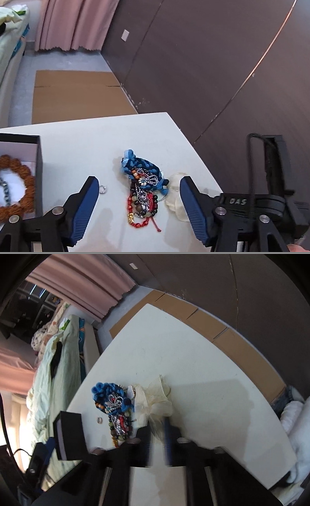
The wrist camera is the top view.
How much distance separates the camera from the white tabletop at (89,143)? 24.5cm
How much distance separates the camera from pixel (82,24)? 114.0cm
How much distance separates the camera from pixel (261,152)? 51.5cm
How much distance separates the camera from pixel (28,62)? 97.4cm
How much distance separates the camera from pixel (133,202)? 20.7cm
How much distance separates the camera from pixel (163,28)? 85.6cm
